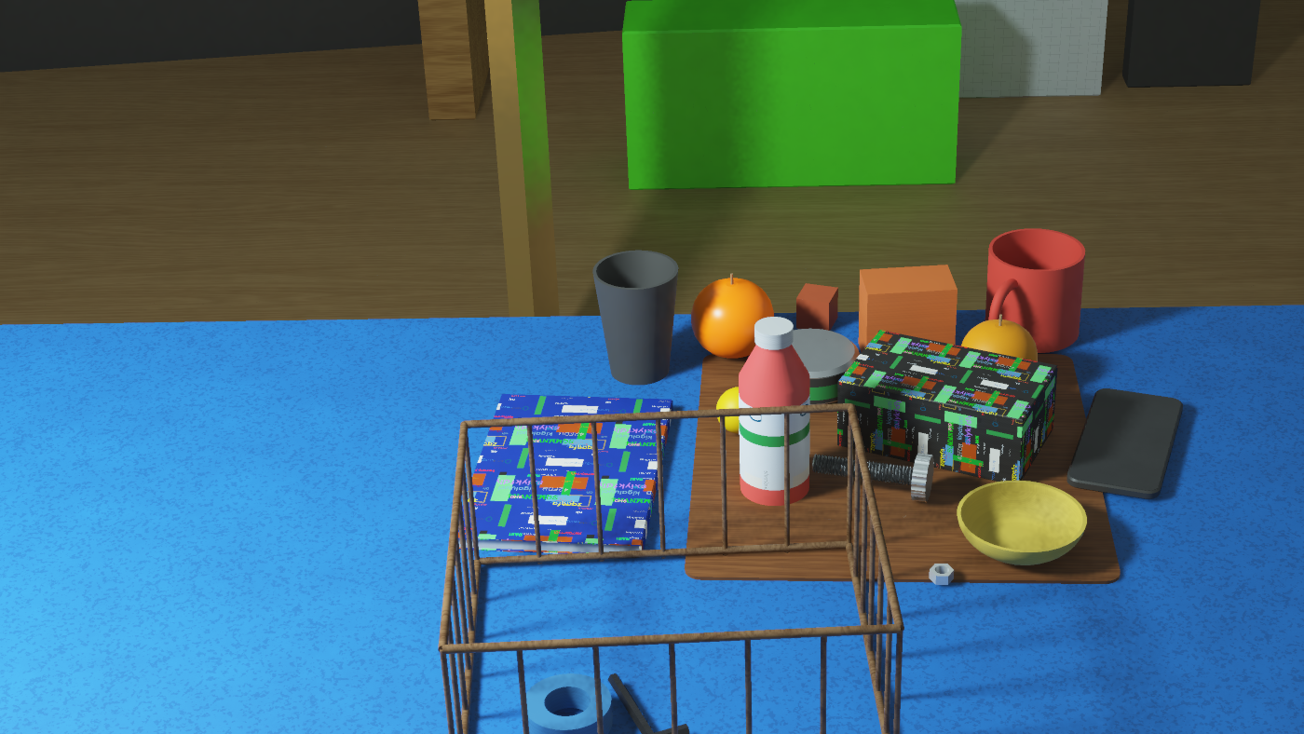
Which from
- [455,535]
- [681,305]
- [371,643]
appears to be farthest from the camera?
[681,305]

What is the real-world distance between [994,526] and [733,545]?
0.672 feet

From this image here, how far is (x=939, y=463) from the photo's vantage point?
168.1 centimetres

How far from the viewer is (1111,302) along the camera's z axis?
11.382 feet

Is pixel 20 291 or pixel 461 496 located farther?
pixel 20 291

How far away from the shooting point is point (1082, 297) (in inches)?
137.29

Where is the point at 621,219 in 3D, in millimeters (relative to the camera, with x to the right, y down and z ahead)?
(-56, -275, 3815)

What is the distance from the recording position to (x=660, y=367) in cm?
182.1

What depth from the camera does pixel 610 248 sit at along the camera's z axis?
12.180ft

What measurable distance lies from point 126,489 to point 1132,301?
7.135 feet

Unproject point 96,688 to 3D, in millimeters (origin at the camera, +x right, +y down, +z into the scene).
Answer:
(-401, 232, 1476)

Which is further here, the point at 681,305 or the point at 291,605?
the point at 681,305

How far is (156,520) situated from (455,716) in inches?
16.25

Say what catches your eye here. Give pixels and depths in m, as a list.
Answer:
- nut (941, 574): 1.542 m
- box (949, 405): 1.649 m

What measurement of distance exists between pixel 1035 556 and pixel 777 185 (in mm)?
2425

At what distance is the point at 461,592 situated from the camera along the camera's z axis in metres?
1.431

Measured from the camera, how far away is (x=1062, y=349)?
72.91 inches

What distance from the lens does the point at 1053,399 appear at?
1.709m
